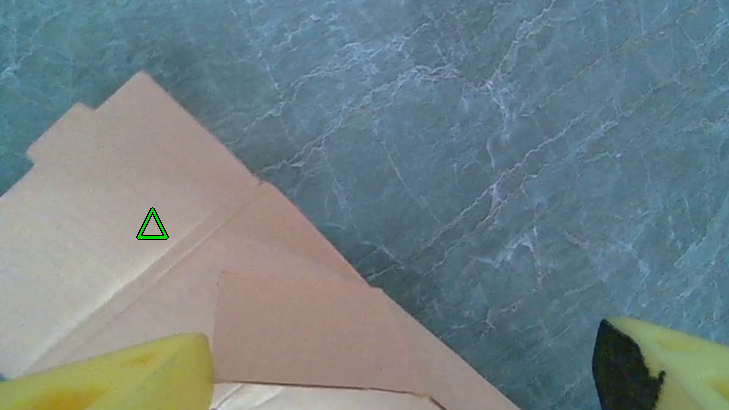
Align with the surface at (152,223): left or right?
Left!
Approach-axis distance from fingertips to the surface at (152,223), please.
Roughly 56 millimeters.
